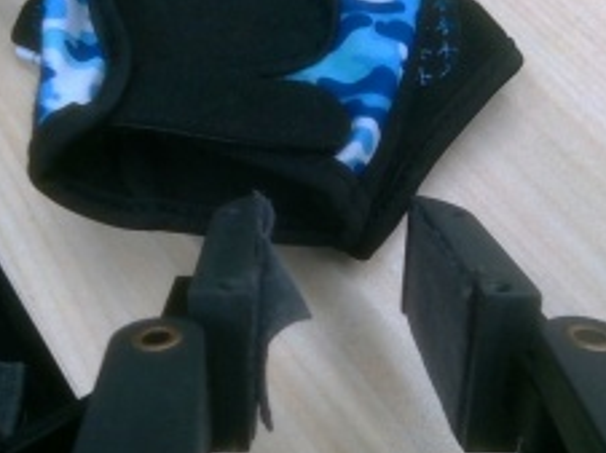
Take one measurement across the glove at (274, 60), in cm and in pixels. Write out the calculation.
Real size ≈ 10.8 cm
Endpoints: (38, 42), (506, 78)
Apparent size = √((506 − 38)² + (78 − 42)²) = 469 px
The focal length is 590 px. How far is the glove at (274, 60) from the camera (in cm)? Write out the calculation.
Distance from the camera = focal length × real size / apparent size = 590 × 10.8 / 469 = 13.6 cm
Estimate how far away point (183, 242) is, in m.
0.14
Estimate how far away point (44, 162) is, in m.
0.12
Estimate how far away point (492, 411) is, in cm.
7.4
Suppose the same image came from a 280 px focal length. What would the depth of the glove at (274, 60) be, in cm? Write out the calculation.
Distance from the camera = focal length × real size / apparent size = 280 × 10.8 / 469 = 6.4 cm
